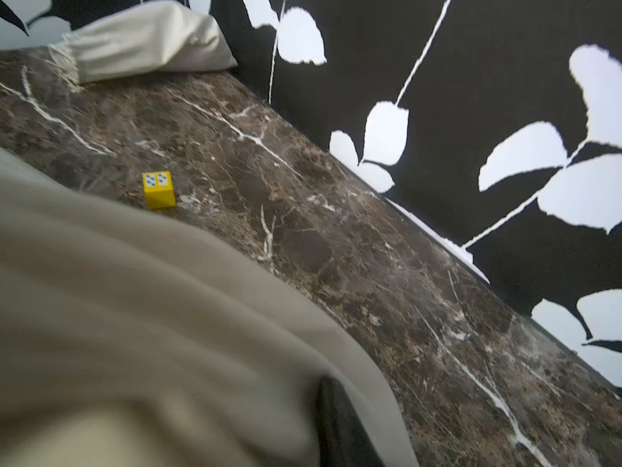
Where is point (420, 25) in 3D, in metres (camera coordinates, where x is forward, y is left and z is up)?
(0.337, -0.131, 0.235)

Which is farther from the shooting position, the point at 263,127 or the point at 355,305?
the point at 263,127

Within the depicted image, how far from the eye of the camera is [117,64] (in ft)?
1.198

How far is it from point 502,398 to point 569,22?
0.351 m

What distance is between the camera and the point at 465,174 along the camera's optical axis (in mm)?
383

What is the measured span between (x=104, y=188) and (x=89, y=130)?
108 millimetres

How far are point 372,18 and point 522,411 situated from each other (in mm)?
472

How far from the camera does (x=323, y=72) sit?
441mm

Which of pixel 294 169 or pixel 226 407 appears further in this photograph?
pixel 294 169

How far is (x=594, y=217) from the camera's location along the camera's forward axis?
322 millimetres

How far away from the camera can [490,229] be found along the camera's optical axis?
39.4cm

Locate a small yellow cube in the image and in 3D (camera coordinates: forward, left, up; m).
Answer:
(158, 190), at (0.281, 0.172, 0.045)

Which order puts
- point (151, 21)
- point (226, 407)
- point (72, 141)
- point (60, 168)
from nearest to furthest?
point (226, 407), point (60, 168), point (72, 141), point (151, 21)

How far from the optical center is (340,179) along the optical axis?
43.1 centimetres

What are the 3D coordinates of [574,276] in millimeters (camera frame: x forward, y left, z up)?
(357, -327, -51)

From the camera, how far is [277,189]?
37.7 centimetres

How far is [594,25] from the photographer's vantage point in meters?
0.263

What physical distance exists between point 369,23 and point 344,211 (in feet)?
0.777
